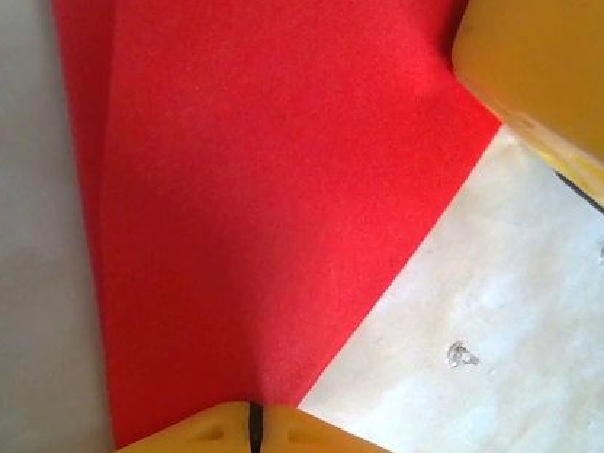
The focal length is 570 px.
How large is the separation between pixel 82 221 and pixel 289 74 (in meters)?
0.03

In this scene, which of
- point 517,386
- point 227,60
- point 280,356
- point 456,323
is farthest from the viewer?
point 517,386

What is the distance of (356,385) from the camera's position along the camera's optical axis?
0.11 metres

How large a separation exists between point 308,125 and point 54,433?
0.06m

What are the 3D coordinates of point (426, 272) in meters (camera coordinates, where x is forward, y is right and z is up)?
(0.108, 0.023, -0.008)

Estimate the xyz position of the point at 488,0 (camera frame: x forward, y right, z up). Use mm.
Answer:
(84, 27, 32)

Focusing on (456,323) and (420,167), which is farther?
(456,323)

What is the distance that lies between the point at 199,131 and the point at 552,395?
5.06 inches

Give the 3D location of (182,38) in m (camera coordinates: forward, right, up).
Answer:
(0.066, -0.014, 0.022)

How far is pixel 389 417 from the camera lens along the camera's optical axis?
117 mm

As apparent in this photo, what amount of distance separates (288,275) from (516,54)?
4.4 cm

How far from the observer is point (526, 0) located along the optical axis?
3.12 inches

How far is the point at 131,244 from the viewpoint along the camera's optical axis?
7.1cm

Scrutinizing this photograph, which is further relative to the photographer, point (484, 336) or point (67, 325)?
point (484, 336)

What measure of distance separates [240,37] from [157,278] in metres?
0.03

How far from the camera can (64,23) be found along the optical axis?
5.9 centimetres

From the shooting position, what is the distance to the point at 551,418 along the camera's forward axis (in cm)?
16.0

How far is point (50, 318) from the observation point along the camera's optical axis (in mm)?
69

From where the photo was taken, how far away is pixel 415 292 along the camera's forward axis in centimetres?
10.9

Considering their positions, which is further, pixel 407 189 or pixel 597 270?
pixel 597 270

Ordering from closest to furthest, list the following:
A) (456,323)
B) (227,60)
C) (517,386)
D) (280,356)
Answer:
(227,60)
(280,356)
(456,323)
(517,386)

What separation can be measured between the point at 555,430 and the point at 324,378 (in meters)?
0.10

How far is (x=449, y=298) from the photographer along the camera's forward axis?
0.12 meters
